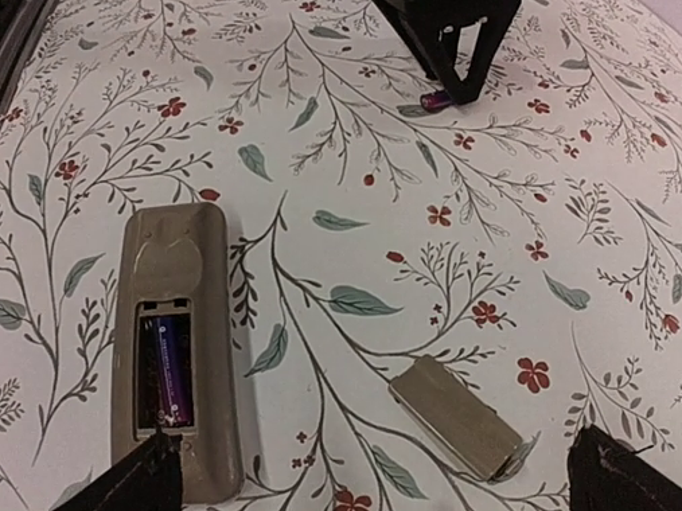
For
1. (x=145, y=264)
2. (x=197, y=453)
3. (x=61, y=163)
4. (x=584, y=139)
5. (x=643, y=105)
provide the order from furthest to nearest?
(x=643, y=105), (x=584, y=139), (x=61, y=163), (x=145, y=264), (x=197, y=453)

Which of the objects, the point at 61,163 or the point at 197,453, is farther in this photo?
the point at 61,163

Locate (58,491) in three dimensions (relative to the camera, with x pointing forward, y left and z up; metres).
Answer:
(0.146, 0.115, -0.097)

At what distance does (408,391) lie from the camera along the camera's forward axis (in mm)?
177

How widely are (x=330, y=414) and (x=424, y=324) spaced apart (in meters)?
0.057

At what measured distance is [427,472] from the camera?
162 mm

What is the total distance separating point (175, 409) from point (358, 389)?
7.2cm

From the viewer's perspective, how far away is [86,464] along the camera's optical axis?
154mm

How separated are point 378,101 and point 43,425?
25.8 cm

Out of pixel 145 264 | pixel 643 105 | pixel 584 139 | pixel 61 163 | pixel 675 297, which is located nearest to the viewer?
pixel 145 264

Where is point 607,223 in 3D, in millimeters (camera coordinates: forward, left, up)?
(235, -154, 17)

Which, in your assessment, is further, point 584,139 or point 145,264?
point 584,139

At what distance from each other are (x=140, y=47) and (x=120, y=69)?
0.029m

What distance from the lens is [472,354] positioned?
19.0 cm

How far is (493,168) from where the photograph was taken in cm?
25.3

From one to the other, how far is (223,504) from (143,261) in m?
0.103

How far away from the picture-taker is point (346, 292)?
0.672ft

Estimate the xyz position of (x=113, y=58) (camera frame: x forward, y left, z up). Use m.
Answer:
(0.300, 0.177, 0.147)

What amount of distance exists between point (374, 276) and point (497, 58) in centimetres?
22.5

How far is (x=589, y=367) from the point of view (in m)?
0.187

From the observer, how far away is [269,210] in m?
0.227

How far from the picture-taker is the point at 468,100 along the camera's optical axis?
266 mm

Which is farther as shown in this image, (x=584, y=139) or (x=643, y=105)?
(x=643, y=105)
